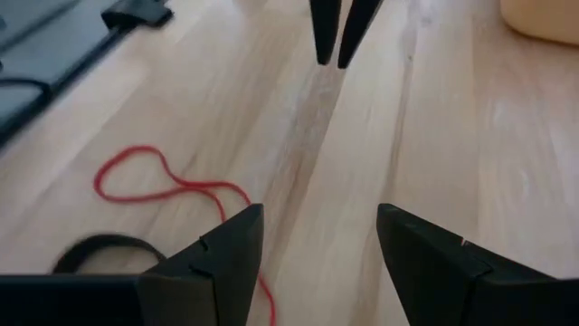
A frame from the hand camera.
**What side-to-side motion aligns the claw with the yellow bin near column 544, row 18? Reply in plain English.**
To be in line with the yellow bin near column 544, row 18, the fingertips should slide 18.9 cm to the right.

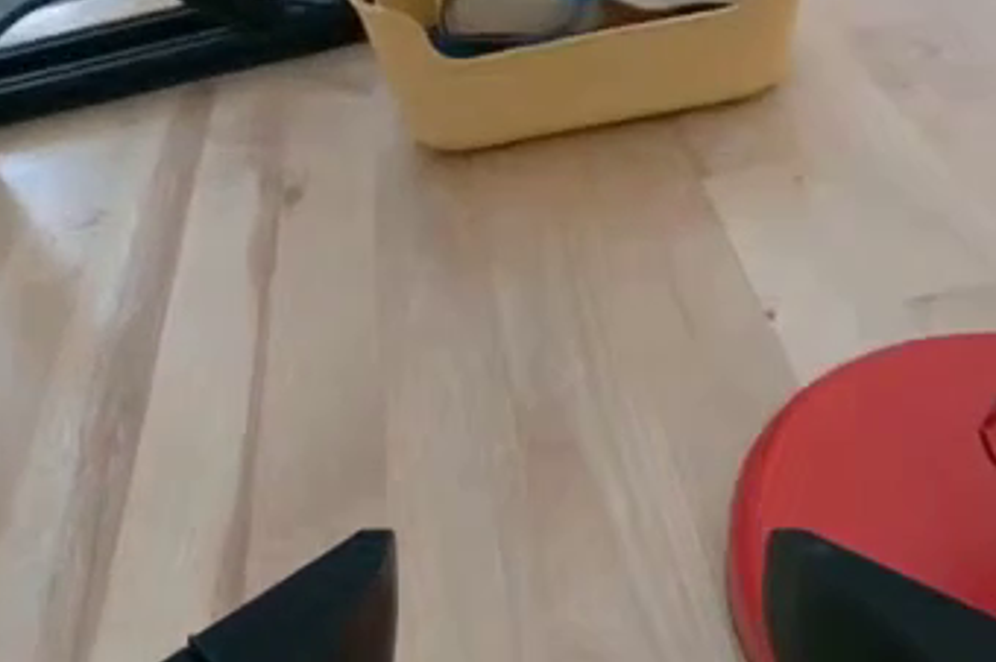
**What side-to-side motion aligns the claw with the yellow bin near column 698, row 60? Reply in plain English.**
To be in line with the yellow bin near column 698, row 60, the fingertips should slide 8.2 cm to the right.

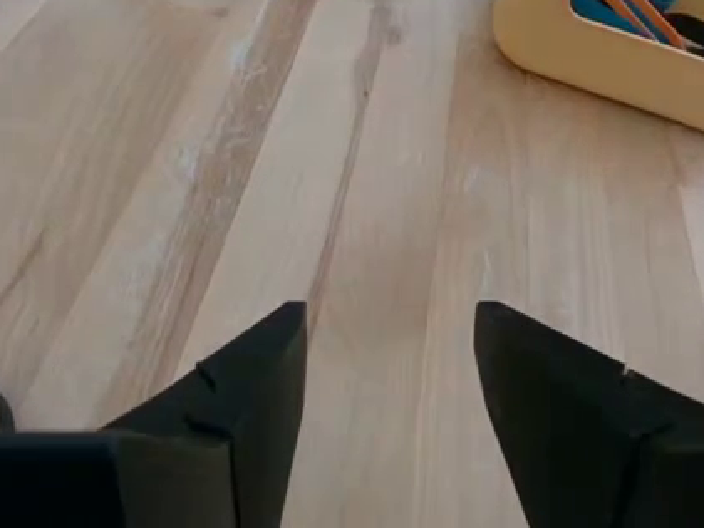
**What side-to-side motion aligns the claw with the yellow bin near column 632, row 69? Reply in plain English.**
To be in line with the yellow bin near column 632, row 69, the fingertips should slide 16.2 cm to the right.

